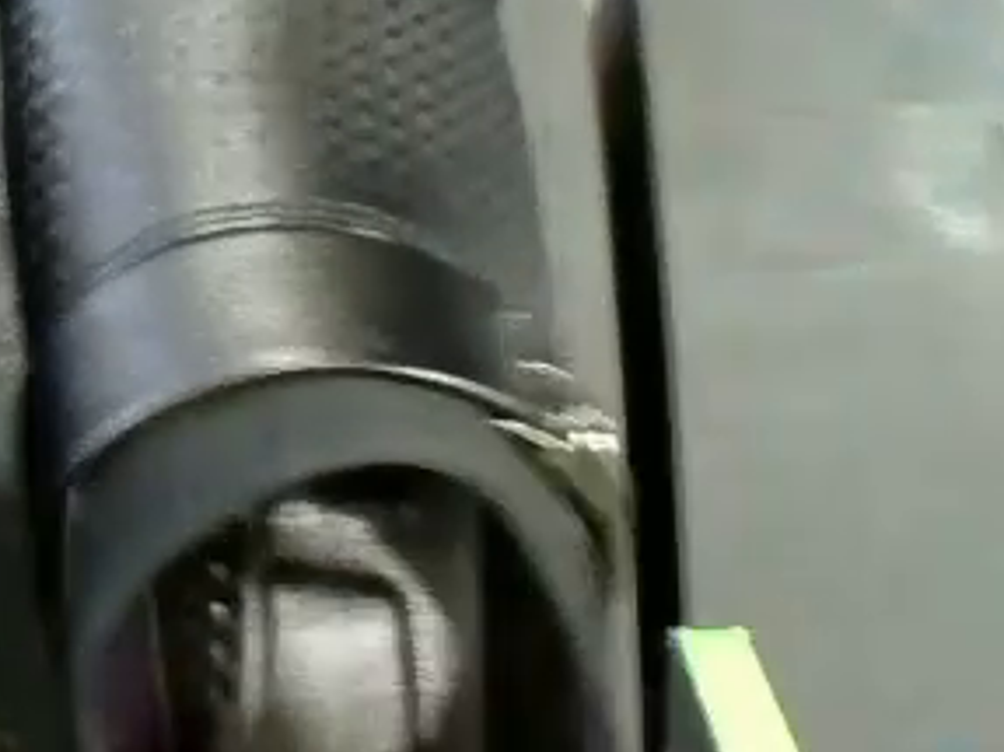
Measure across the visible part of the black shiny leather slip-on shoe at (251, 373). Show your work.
Physical size ≈ 6.6 cm
Edge pixels: (34, 394), (546, 345)
Size in the image = √((546 - 34)² + (394 - 345)²) = 514 px
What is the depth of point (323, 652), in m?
0.204
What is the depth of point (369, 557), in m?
0.206
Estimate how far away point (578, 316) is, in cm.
23.6
